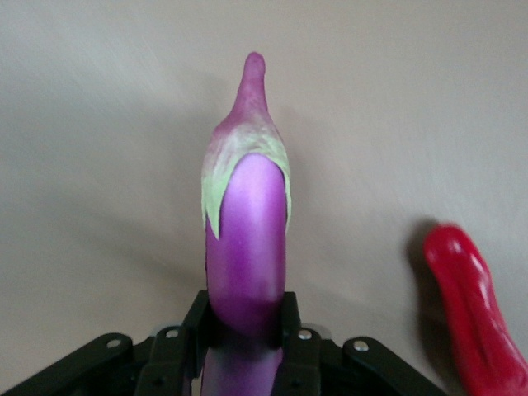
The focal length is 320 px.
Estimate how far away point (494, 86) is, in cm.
18.0
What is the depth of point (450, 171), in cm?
18.6
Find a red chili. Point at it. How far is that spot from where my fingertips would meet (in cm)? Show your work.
Where the fingertips would meet: at (246, 322), depth: about 16.4 cm
Red chili: at (492, 367), depth: about 16.9 cm
Forward = object depth - fingertip depth = 16.9 - 16.4 = 0.5 cm
Right of the fingertips: about 13.0 cm
Down from the fingertips: about 2.6 cm
Straight-line distance = sqrt(forward^2 + right^2 + down^2) = sqrt(0.5^2 + 13.0^2 + 2.6^2) = 13.3 cm
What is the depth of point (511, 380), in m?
0.167
